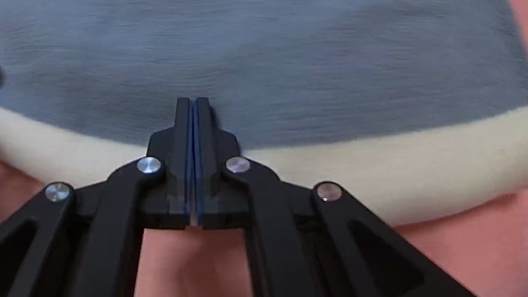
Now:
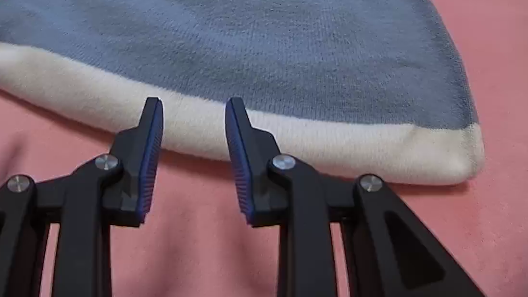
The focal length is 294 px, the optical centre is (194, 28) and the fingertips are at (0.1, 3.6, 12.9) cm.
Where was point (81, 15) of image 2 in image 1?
[10, 41]
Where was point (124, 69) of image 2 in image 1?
[44, 108]
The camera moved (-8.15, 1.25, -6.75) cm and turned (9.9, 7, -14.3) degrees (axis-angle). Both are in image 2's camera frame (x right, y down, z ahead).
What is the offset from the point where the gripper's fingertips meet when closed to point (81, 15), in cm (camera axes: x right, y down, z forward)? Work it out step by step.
Match in image 1: (10, 41)
Lens distortion: too large to triangulate
Depth by eye ≈ 24.8 cm
Right of the camera ≈ -10.0 cm
Down from the camera ≈ -1.2 cm
Offset = (right, down, depth) − fingertips = (-10.0, -1.2, 24.8) − (0.1, 3.6, 12.9) = (-10.1, -4.8, 11.9) cm
Between the fingers? no
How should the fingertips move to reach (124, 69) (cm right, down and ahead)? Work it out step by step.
Match in image 1: (44, 108)
Lens distortion: too large to triangulate
Depth by eye ≈ 19.9 cm
Right of the camera = (x − centre x) × depth ÷ focal length = (124 − 194) × 19.9 ÷ 294 = -4.7 cm
Down from the camera = (y − centre y) × depth ÷ focal length = (69 − 28) × 19.9 ÷ 294 = 2.8 cm
Offset = (right, down, depth) − fingertips = (-4.7, 2.8, 19.9) − (0.1, 3.6, 12.9) = (-4.8, -0.8, 7.0) cm
Between the fingers? no
